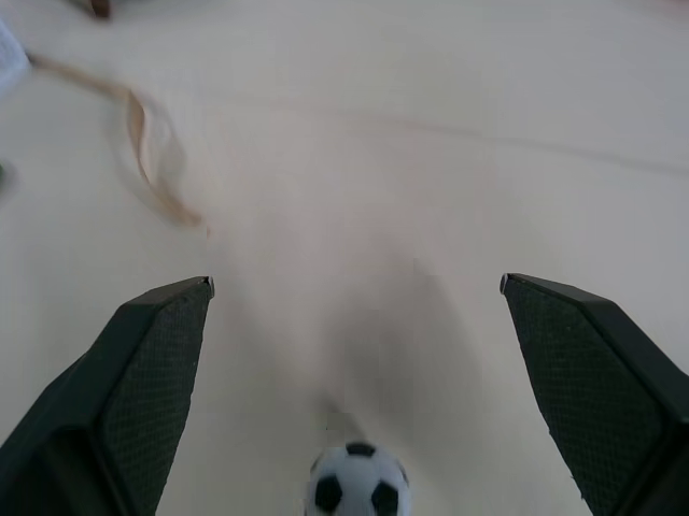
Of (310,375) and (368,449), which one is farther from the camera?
(310,375)

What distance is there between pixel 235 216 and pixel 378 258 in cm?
5.9

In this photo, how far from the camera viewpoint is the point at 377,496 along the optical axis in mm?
86

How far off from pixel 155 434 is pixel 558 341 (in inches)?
2.88

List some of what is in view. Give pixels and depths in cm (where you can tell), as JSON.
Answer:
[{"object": "soccer ball", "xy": [360, 479], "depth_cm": 8.8}, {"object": "string", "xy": [136, 120]}]

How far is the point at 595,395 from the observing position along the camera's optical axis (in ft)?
0.224

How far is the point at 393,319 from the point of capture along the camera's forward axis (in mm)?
138

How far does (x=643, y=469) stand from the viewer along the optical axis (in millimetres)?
61

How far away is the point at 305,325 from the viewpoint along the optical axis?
0.137 meters

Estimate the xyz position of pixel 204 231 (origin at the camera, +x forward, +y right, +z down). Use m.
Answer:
(0.161, -0.050, -0.010)

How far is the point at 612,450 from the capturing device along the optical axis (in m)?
0.066

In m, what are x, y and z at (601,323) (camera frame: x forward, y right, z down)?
(0.069, 0.043, 0.011)

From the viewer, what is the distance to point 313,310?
0.460ft

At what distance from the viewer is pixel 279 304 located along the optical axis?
14.1 centimetres

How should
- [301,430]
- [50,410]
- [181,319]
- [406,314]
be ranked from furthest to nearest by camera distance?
1. [406,314]
2. [301,430]
3. [181,319]
4. [50,410]

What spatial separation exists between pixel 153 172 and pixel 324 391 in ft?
0.392

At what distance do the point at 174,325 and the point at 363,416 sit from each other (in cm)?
6.2
